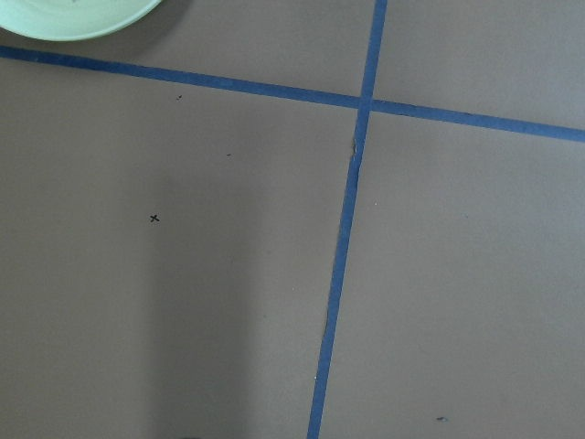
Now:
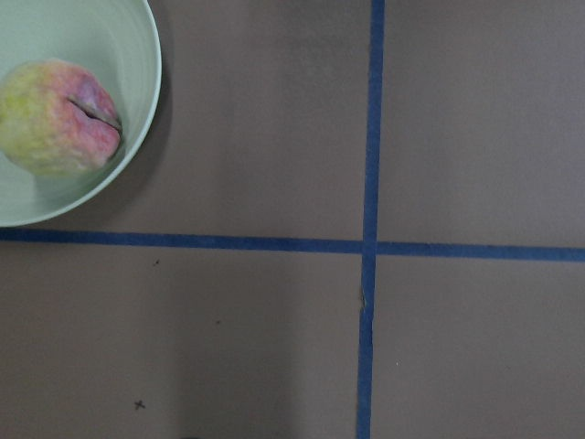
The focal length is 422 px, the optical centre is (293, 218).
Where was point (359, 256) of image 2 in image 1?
[355, 110]
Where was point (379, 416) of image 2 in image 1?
[355, 245]
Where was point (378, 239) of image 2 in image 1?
[374, 97]
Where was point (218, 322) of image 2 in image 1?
[228, 155]
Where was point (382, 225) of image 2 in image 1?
[379, 86]
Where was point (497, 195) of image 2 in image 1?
[479, 70]
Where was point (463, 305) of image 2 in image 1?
[437, 161]
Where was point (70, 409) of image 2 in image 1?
[93, 216]
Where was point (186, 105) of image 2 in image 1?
out of view
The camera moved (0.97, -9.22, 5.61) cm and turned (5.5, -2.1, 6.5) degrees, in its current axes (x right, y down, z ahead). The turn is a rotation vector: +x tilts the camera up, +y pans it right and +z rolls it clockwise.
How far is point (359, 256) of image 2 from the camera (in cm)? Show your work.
Same point in image 1: (355, 110)
Lens distortion: small
Corrected for the turn = (355, 110) rotated by (-5.5, 2.1, -6.5) degrees = (359, 145)
Parallax in y = 145 - 256 = -111 px
Pixels from centre = 145 - 218 = -73 px
Depth = (focal length * move down - pixels from centre * move ahead) / parallax = (422 * (-9.22) - (-73) * 5.61) / (-111) = (-3890.84 - (-409.53)) / (-111) = -3481.31 / (-111) = 31.4 cm
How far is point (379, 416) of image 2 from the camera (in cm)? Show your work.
Same point in image 1: (355, 245)
Lens distortion: small
Corrected for the turn = (355, 245) rotated by (-5.5, 2.1, -6.5) degrees = (377, 278)
Parallax in y = 278 - 416 = -138 px
Pixels from centre = 278 - 218 = 60 px
Depth = (focal length * move down - pixels from centre * move ahead) / parallax = (422 * (-9.22) - 60 * 5.61) / (-138) = (-3890.84 - 336.6) / (-138) = -4227.44 / (-138) = 30.6 cm
